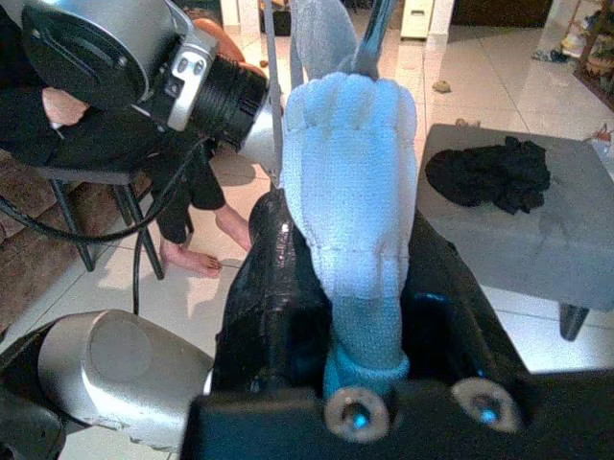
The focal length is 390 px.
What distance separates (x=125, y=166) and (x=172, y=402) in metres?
0.760

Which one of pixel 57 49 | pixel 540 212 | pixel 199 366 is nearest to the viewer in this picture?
pixel 57 49

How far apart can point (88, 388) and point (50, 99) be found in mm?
749

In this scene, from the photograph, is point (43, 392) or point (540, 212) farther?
point (540, 212)

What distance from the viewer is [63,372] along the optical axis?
0.839 feet

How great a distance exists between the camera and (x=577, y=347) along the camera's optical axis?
3.315 ft

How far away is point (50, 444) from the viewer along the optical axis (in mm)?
243

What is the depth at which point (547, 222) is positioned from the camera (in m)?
0.866

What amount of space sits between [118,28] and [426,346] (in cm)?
22.7

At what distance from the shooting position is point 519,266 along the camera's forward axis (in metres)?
0.859

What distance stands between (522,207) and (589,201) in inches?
6.97

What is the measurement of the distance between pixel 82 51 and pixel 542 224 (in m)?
0.923

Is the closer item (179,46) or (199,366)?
(179,46)

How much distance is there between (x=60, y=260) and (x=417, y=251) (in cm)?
127.0

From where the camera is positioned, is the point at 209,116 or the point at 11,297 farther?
the point at 11,297

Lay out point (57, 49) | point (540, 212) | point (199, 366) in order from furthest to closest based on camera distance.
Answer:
1. point (540, 212)
2. point (199, 366)
3. point (57, 49)

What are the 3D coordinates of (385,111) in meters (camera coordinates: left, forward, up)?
(-0.012, 0.063, 0.019)

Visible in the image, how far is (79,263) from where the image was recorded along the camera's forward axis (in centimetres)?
117.1

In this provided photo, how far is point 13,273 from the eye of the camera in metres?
0.970

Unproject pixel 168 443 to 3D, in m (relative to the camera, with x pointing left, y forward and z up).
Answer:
(0.110, 0.296, -0.169)

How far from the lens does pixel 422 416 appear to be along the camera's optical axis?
5.7cm

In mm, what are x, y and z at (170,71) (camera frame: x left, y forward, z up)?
(86, 236, 95)

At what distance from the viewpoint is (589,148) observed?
1.071 meters
